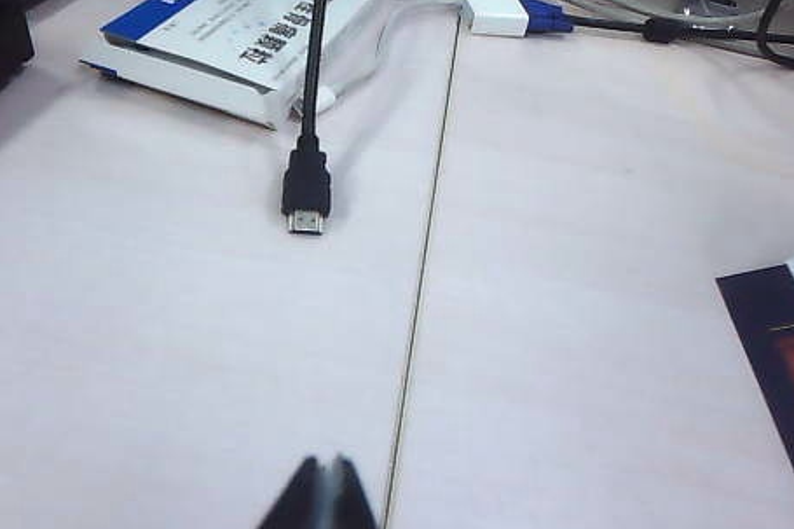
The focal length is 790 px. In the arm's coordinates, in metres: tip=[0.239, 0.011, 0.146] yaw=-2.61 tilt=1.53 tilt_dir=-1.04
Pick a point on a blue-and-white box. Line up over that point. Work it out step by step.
Blue-and-white box: pixel (241, 27)
Where the gripper would land: below the image
Error right in the image ≈ -0.068 m
Error up in the image ≈ 0.342 m
Image right, in the arm's axes = (cos(yaw), sin(yaw)) = (cos(-2.61), sin(-2.61)) = (-0.862, -0.507)
Image up, in the arm's axes = (-sin(yaw), cos(yaw)) = (0.507, -0.862)
Move = error right × image right + error up × image up = -0.068 × (-0.862, -0.507) + 0.342 × (0.507, -0.862) = (0.232, -0.260) m
Target = tip + move = (0.239, 0.011) + (0.232, -0.260) = (0.471, -0.249) m
Length of the move = √(0.232² + (-0.260)²) = 0.348 m
Lined up before the move (within 0.02 m)? 0.348 ≥ 0.02, so no
